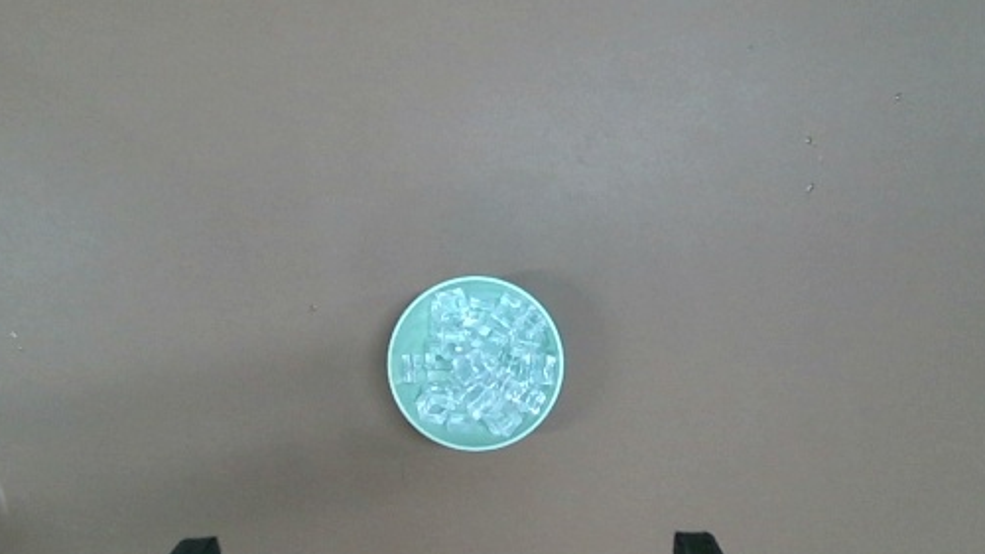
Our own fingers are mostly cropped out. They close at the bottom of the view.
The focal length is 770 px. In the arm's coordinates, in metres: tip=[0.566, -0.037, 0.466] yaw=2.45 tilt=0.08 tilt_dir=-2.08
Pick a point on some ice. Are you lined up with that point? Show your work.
Ice: at (479, 361)
Spot straight below the gripper: (488, 326)
Error right in the image: about -0.007 m
Error up in the image: about -0.028 m
Image right, in the arm's axes = (cos(yaw), sin(yaw)) = (cos(2.45), sin(2.45)) = (-0.770, 0.638)
Image up, in the arm's axes = (-sin(yaw), cos(yaw)) = (-0.638, -0.770)
Move = error right * image right + error up * image up = -0.007 * (-0.770, 0.638) + (-0.028) * (-0.638, -0.770) = (0.023, 0.017) m
Target = tip + move = (0.566, -0.037) + (0.023, 0.017) = (0.589, -0.020) m
Distance to move = sqrt(0.023^2 + 0.017^2) = 0.029 m
Lined up (within 0.02 m)? 0.029 >= 0.02, so no
